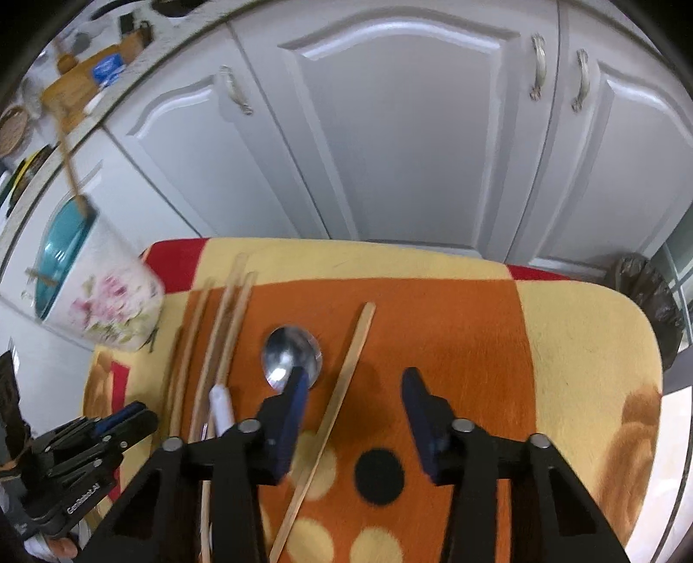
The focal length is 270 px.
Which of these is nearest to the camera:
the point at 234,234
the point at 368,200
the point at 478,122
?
the point at 478,122

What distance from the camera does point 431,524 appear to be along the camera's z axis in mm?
103

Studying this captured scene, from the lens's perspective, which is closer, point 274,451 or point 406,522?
point 274,451

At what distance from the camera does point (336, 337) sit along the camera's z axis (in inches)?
6.44

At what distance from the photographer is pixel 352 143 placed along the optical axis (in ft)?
1.282

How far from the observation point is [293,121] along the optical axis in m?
0.362

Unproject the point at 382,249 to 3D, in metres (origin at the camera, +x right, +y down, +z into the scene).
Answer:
(0.024, -0.040, 0.183)

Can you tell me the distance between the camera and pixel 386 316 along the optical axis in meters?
0.162

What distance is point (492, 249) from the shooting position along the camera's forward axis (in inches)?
21.87

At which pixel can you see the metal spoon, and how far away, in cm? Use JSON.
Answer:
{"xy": [290, 355], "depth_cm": 14.3}

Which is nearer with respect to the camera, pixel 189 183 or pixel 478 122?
pixel 478 122

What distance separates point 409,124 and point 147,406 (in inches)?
18.90

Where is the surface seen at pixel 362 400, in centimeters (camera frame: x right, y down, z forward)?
(0.8, 5.2, 14.3)

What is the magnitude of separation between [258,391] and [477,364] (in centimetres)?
13.5

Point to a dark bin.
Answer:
[646, 294]

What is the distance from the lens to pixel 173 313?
213 mm

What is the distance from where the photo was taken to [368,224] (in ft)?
1.928

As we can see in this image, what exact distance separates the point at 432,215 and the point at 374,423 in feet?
1.576

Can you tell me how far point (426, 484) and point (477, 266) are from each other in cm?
13.6

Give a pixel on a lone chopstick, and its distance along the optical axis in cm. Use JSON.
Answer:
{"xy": [351, 360], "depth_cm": 15.2}
